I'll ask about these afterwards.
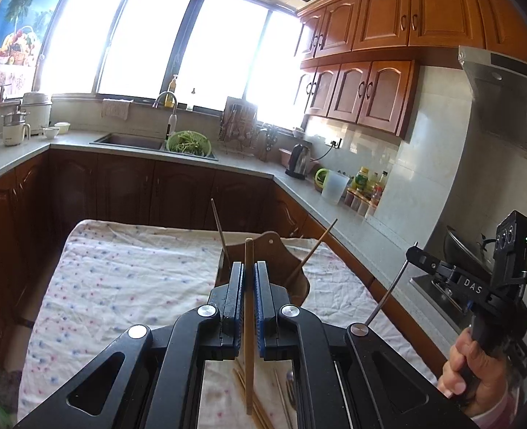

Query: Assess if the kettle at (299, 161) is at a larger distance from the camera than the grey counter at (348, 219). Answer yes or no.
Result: yes
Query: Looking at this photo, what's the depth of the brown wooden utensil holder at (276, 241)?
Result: 37.1cm
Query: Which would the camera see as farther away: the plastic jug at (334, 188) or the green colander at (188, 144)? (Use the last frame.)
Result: the green colander
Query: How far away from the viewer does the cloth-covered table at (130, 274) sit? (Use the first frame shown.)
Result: 40.0cm
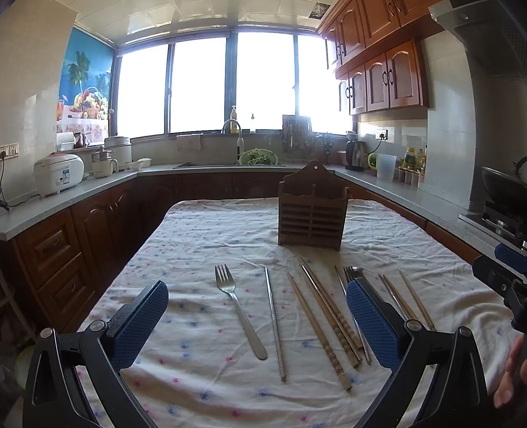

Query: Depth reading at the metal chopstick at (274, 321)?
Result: 26.0cm
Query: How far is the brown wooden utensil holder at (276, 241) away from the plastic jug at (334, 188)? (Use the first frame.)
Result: 90.2cm
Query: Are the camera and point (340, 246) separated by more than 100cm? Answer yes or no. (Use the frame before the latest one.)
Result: no
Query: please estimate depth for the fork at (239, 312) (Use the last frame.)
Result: 27.4cm
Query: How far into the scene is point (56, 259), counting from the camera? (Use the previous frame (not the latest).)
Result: 103.9cm
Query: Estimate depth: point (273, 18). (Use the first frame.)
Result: 150.6cm
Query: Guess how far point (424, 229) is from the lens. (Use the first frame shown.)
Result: 77.5cm
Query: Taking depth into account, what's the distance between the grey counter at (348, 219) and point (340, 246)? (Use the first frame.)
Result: 23.9cm
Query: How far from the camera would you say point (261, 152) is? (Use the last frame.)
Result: 170.1cm
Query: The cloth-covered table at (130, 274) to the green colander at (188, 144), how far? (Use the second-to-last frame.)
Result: 116.4cm
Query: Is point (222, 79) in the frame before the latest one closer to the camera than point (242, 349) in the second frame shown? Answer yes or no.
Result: no
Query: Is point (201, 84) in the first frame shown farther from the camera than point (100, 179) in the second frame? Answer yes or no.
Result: yes
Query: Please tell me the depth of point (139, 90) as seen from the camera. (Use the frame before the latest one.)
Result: 146.0cm
